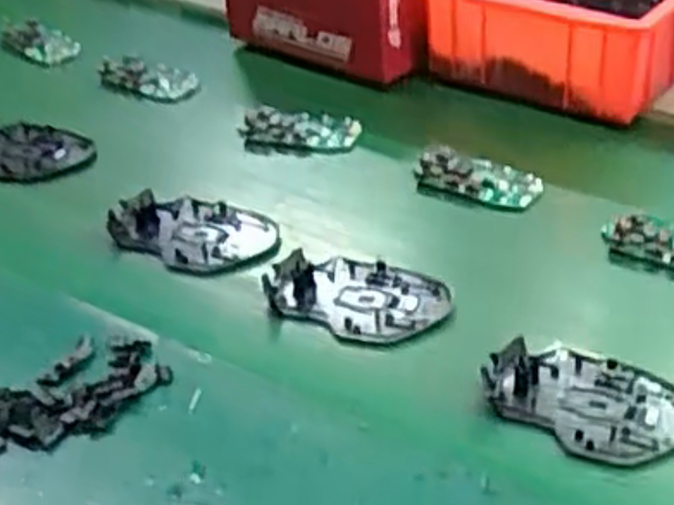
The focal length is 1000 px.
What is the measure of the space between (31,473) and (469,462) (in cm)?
23.0

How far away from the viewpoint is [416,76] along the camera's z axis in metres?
0.881

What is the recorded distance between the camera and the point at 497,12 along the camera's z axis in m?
0.789

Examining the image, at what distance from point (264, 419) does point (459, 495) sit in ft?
0.421

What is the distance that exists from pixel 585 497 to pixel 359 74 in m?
0.523

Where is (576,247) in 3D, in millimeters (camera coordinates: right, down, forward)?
(161, -4, 665)

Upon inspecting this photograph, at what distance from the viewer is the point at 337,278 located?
0.665 meters

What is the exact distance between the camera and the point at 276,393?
57.8cm

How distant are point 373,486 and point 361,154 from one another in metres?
0.351

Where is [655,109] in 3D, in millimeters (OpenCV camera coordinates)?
(261, -117, 812)

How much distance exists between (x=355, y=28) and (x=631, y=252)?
0.354 metres

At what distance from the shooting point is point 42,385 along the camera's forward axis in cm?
58.6

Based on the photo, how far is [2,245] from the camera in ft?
2.403

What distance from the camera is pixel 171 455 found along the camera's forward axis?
1.764 ft

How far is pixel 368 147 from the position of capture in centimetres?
80.6

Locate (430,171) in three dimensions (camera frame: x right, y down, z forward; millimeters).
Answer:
(70, -59, 747)

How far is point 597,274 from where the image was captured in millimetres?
644
